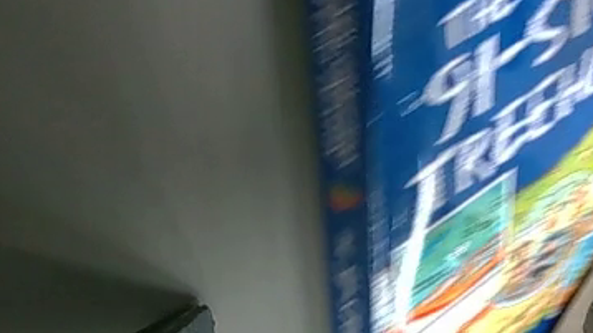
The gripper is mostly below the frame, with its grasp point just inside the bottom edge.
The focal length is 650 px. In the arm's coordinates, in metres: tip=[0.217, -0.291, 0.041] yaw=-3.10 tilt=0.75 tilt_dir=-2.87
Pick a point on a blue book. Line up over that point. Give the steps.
Blue book: pixel (499, 25)
Going straight down, the gripper lands at: (362, 291)
Gap right in the image ≈ 0.032 m
Gap up in the image ≈ 0.059 m
Image right, in the arm's axes = (cos(yaw), sin(yaw)) = (cos(-3.10), sin(-3.10)) = (-0.999, -0.042)
Image up, in the arm's axes = (-sin(yaw), cos(yaw)) = (0.042, -0.999)
Move = gap right * image right + gap up * image up = 0.032 * (-0.999, -0.042) + 0.059 * (0.042, -0.999) = (-0.029, -0.060) m
New position = tip + move = (0.217, -0.291) + (-0.029, -0.060) = (0.188, -0.351) m
Distance to move = sqrt((-0.029)^2 + (-0.060)^2) = 0.067 m
Lined up to begin with (within 0.02 m)? 0.067 >= 0.02, so no
